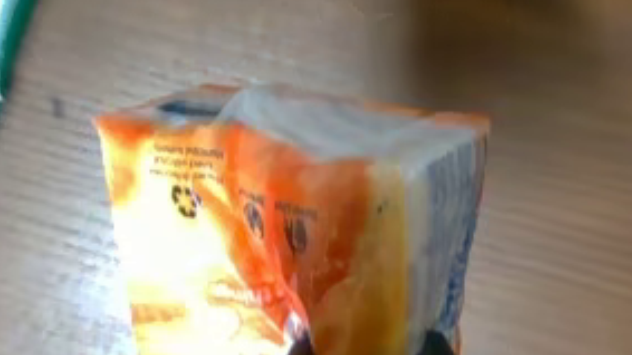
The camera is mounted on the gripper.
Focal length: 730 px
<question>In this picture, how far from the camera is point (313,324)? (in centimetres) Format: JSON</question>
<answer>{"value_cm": 8.9}</answer>
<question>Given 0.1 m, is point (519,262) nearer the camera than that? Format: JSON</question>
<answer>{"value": false}</answer>
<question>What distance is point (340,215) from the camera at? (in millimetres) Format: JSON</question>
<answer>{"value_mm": 85}</answer>
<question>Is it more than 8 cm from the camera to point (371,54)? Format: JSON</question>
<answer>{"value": true}</answer>
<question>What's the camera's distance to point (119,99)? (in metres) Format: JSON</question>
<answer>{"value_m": 0.195}</answer>
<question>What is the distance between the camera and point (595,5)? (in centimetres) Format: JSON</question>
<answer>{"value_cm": 16.7}</answer>
